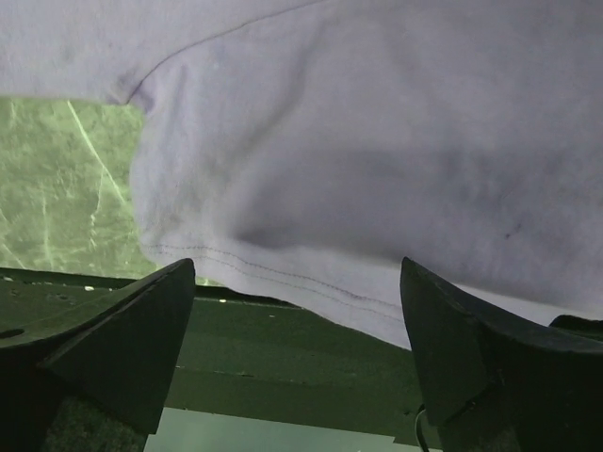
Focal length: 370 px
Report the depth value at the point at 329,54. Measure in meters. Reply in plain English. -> The z-distance from the camera to the point at 329,54 is 0.12 m.
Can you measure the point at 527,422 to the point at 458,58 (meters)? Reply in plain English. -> From the point at 527,422 to the point at 458,58 it is 0.10 m.
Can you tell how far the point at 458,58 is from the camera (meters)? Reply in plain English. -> The distance between the lens and the point at 458,58 is 0.11 m.
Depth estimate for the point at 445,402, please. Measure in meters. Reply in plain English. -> By my estimate, the point at 445,402 is 0.10 m from the camera.
